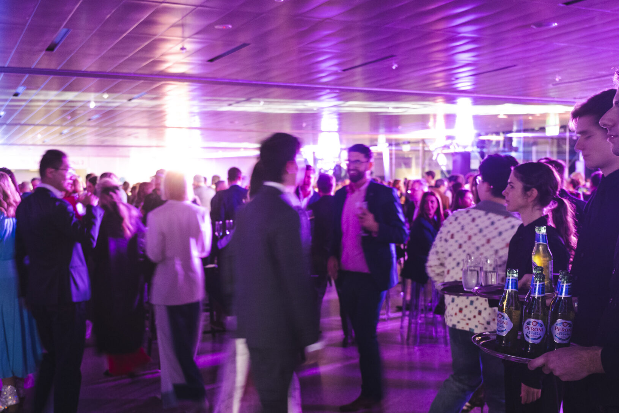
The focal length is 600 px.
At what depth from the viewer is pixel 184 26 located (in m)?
7.01

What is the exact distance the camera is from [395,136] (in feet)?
72.5

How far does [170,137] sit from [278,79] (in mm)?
11479

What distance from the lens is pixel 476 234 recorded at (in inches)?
118

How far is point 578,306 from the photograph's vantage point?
178 cm

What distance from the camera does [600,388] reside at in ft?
5.01

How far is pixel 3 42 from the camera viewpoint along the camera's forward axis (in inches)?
293

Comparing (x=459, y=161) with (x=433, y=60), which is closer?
(x=433, y=60)

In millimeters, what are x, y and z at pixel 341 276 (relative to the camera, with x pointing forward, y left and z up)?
(4169, -218, -488)

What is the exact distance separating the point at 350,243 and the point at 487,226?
4.07 feet

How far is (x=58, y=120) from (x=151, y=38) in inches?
365

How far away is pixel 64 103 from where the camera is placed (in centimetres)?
1262

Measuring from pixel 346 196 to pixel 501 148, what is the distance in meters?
17.5

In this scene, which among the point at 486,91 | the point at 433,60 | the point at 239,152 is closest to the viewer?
the point at 433,60

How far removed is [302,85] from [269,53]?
2.72 m

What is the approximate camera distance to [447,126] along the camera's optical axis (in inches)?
742

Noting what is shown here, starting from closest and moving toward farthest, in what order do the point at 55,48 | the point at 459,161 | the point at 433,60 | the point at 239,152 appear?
the point at 55,48 < the point at 433,60 < the point at 459,161 < the point at 239,152

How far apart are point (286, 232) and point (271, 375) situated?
2.07 feet

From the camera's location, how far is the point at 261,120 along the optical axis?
16571 millimetres

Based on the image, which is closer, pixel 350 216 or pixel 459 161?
pixel 350 216

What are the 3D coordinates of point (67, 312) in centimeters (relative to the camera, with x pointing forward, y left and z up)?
(349, 144, -63)

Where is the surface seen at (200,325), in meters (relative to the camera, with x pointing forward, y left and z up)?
(4.15, 0.76, -0.83)

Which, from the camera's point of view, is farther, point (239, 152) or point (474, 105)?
point (239, 152)
